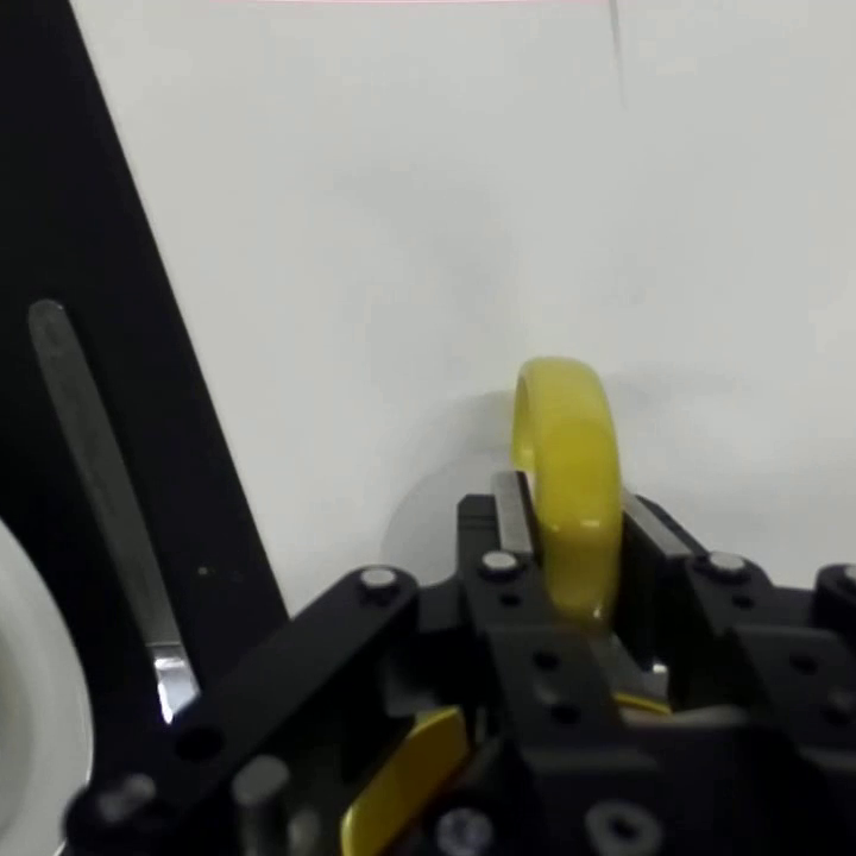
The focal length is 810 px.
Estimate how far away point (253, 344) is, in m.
0.22
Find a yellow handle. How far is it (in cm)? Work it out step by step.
Pixel: (565, 453)
Edges: (532, 499), (621, 489)
Span in pixels = sqrt((621 - 532)^2 + (499 - 489)^2) = 90 px
Physical span ≈ 1.6 cm
Distance = focal length * physical span / span in pixels = 810 * 1.6 / 90 = 14.4 cm
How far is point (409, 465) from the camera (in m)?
0.23
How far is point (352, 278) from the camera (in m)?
0.21
